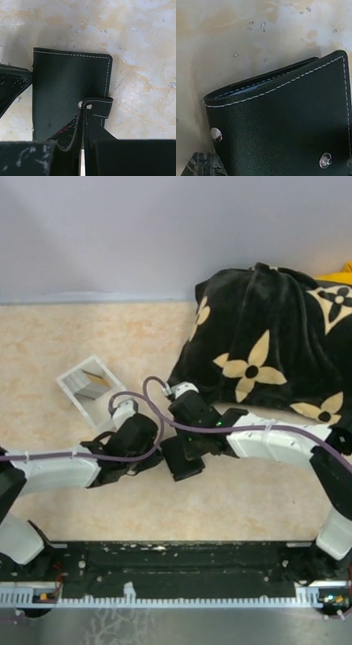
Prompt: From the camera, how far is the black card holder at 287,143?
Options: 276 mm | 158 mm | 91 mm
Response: 158 mm

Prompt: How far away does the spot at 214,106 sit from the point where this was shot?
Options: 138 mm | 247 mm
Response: 138 mm

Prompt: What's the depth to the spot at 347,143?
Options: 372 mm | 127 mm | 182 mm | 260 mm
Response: 182 mm

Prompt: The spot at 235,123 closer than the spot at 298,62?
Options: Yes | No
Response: Yes

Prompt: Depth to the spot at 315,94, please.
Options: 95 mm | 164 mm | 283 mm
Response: 164 mm

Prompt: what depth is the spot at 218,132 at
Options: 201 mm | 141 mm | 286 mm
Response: 141 mm

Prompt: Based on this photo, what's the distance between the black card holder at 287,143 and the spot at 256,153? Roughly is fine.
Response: 18 mm

